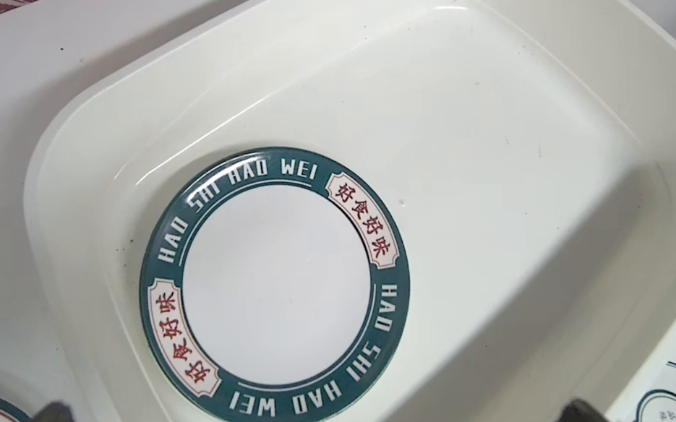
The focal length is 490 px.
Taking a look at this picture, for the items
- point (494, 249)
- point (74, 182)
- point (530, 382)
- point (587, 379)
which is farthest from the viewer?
point (494, 249)

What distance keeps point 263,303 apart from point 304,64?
197mm

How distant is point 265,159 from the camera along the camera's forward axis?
372 mm

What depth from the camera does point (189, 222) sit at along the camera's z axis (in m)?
0.35

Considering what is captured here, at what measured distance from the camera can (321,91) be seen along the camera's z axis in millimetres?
425

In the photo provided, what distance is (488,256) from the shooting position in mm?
395

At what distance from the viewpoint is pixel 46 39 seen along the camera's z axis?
410 mm

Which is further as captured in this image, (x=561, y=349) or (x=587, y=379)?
(x=561, y=349)

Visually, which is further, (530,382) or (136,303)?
(530,382)

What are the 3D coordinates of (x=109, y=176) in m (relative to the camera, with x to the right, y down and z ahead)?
(-0.164, -0.024, 0.341)

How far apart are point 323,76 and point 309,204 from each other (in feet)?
0.41

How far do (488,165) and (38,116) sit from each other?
37.9 cm

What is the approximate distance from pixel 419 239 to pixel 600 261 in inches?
5.80

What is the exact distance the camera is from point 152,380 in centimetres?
31.9

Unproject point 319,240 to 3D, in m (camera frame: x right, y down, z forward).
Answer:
(-0.014, 0.018, 0.362)

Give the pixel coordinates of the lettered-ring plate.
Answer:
[274,293]

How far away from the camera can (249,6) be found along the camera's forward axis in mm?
343

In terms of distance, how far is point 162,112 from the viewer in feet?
1.15
